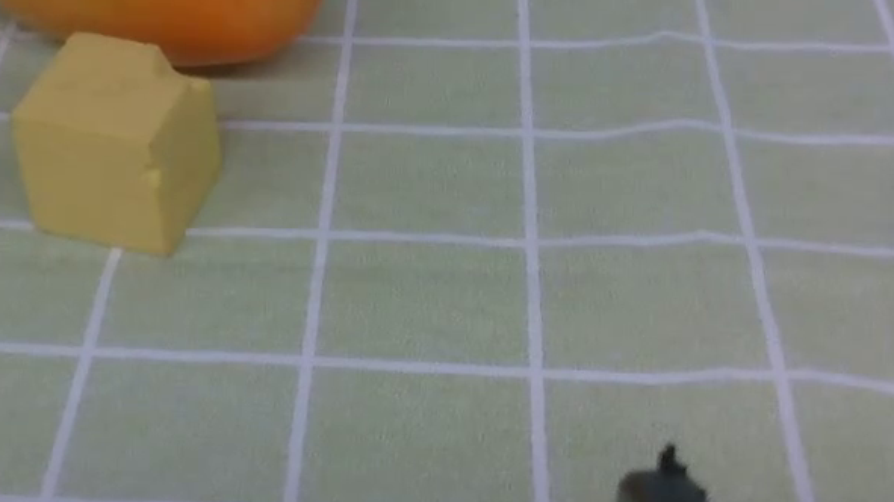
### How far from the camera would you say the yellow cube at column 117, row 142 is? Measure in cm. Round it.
30 cm

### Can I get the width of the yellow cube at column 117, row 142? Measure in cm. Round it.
5 cm

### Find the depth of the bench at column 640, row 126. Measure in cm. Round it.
34 cm

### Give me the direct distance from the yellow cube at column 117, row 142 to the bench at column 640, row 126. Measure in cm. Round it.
13 cm

